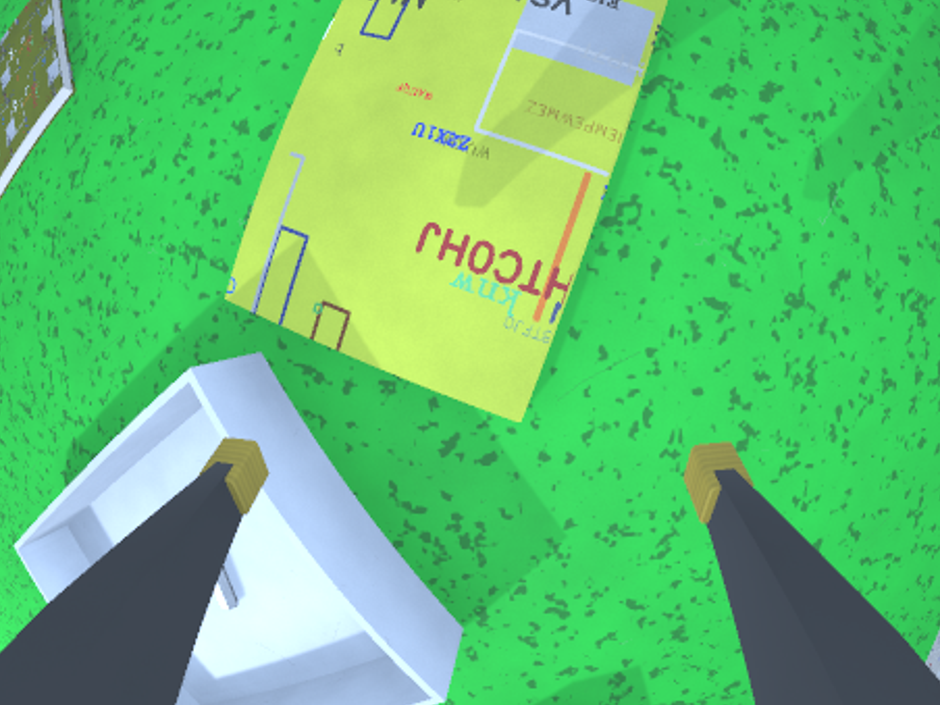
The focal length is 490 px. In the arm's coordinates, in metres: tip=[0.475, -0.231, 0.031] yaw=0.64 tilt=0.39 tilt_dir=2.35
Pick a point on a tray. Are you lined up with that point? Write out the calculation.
Tray: at (281, 606)
Where the gripper would land: (494, 404)
Gap right in the image: about -0.097 m
Gap up in the image: about -0.100 m
Image right, in the arm's axes = (cos(yaw), sin(yaw)) = (cos(0.64), sin(0.64)) = (0.802, 0.597)
Image up, in the arm's axes = (-sin(yaw), cos(yaw)) = (-0.597, 0.802)
Move = gap right * image right + gap up * image up = -0.097 * (0.802, 0.597) + (-0.100) * (-0.597, 0.802) = (-0.018, -0.138) m
New position = tip + move = (0.475, -0.231) + (-0.018, -0.138) = (0.457, -0.369) m
Length of the move = sqrt((-0.018)^2 + (-0.138)^2) = 0.139 m
Lined up (within 0.02 m)? 0.139 >= 0.02, so no
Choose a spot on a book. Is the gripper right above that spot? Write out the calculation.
Book: at (452, 154)
Where the gripper would land: (494, 404)
Gap right in the image: about -0.013 m
Gap up in the image: about 0.085 m
Image right, in the arm's axes = (cos(yaw), sin(yaw)) = (cos(0.64), sin(0.64)) = (0.802, 0.597)
Image up, in the arm's axes = (-sin(yaw), cos(yaw)) = (-0.597, 0.802)
Move = gap right * image right + gap up * image up = -0.013 * (0.802, 0.597) + 0.085 * (-0.597, 0.802) = (-0.061, 0.060) m
New position = tip + move = (0.475, -0.231) + (-0.061, 0.060) = (0.414, -0.171) m
Length of the move = sqrt((-0.061)^2 + 0.060^2) = 0.086 m
Lined up (within 0.02 m)? 0.086 >= 0.02, so no
